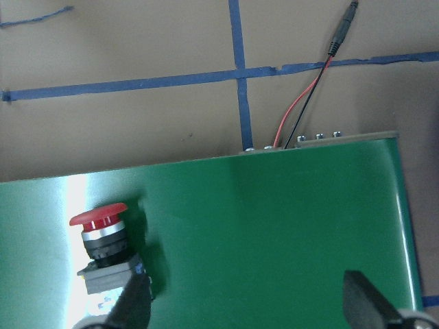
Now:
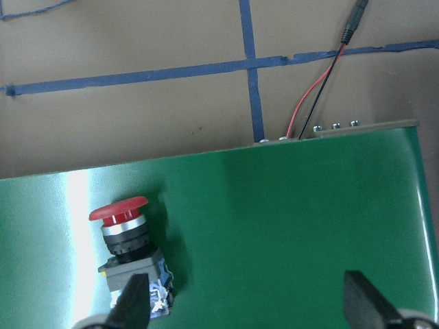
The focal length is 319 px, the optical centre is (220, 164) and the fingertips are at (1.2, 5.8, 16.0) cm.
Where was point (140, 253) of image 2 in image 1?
[117, 258]
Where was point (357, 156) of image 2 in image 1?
[340, 165]
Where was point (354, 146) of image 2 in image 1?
[338, 155]
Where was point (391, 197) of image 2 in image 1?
[372, 204]
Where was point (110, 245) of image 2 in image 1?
[88, 249]
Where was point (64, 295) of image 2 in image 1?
[46, 297]
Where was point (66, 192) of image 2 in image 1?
[50, 198]
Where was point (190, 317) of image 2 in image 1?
[168, 319]
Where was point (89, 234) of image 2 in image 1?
[69, 239]
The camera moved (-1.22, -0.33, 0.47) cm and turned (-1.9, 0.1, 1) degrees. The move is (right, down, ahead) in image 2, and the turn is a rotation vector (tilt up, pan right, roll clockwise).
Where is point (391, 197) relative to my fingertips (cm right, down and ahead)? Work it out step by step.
Match in image 1: (372, 204)
Lens distortion: small
Without the rotation = (372, 204) rotated by (1.9, -0.1, -1) degrees = (371, 191)
Shift in x = 371 - 391 = -20 px
Pixels from centre = 371 - 220 = 151 px
Depth = (focal length * move right - pixels from centre * move ahead) / shift = (319 * (-1.22) - 151 * 0.47) / (-20) = (-389.18 - 70.97) / (-20) = -460.15 / (-20) = 23.0 cm
Right of the camera = (x - centre x) * depth / focal length = (391 - 220) * 23.0 / 319 = 12.3 cm
Down from the camera = (y - centre y) * depth / focal length = (197 - 164) * 23.0 / 319 = 2.4 cm
From the fingertips = (right, down, depth) - fingertips = (12.3, 2.4, 23.0) - (1.2, 5.8, 16.0) = (11.1, -3.4, 7.0) cm
If I closed now, would that point be between the fingertips? no
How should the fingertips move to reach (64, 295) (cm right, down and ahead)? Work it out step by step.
Match in image 1: (46, 297)
Lens distortion: small, but there's too little parallax to triangulate reliably
Depth ≈ 23.1 cm
Right of the camera = (x - centre x) * depth / focal length = (64 - 220) * 23.1 / 319 = -11.3 cm
Down from the camera = (y - centre y) * depth / focal length = (295 - 164) * 23.1 / 319 = 9.5 cm
From the fingertips = (right, down, depth) - fingertips = (-11.3, 9.5, 23.1) - (1.2, 5.8, 16.0) = (-12.5, 3.7, 7.1) cm
If I closed now, would that point be between the fingertips? no
